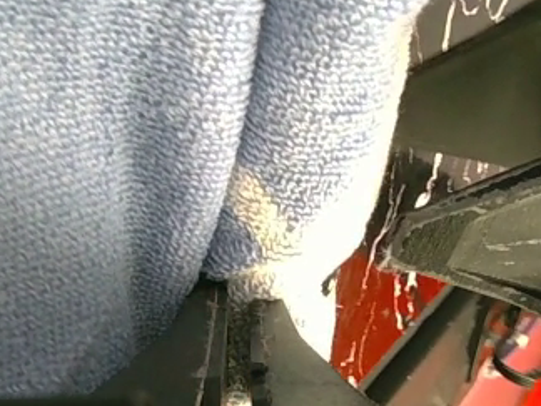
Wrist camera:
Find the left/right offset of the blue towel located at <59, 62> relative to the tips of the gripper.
0.024 m left, roughly.

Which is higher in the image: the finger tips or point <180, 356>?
In the image, the finger tips appear higher than point <180, 356>.

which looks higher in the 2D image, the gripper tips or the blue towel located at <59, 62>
The blue towel located at <59, 62> is higher in the 2D image.

